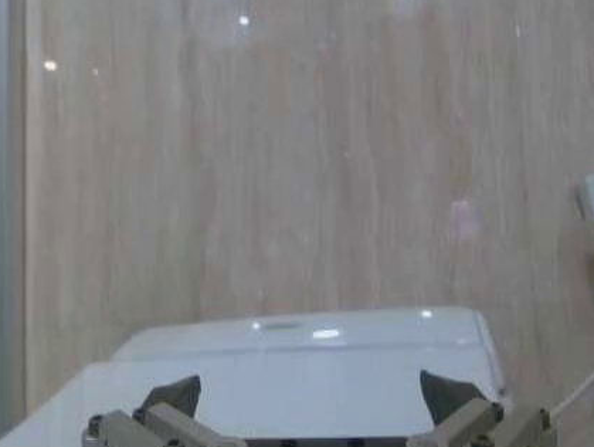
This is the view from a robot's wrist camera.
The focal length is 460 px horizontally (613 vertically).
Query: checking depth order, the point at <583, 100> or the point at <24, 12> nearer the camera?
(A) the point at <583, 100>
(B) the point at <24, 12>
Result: (A) the point at <583, 100>
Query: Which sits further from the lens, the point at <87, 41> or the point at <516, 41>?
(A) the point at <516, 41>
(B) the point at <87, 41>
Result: (B) the point at <87, 41>
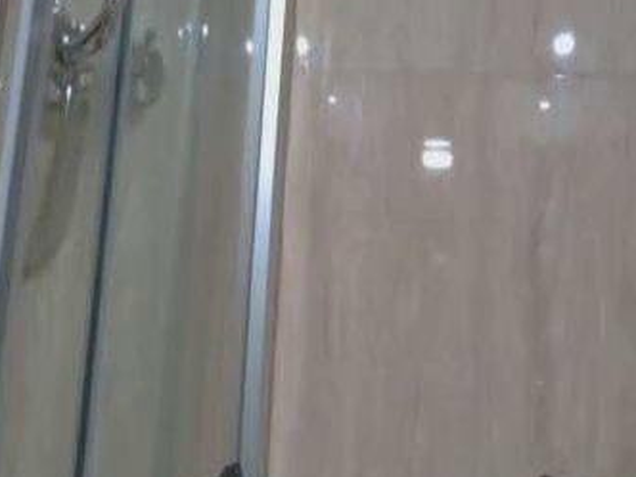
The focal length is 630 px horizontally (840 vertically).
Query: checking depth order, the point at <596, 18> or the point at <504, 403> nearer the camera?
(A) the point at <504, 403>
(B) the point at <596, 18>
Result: (A) the point at <504, 403>
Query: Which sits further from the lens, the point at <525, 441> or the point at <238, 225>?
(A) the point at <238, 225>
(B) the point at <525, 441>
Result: (A) the point at <238, 225>
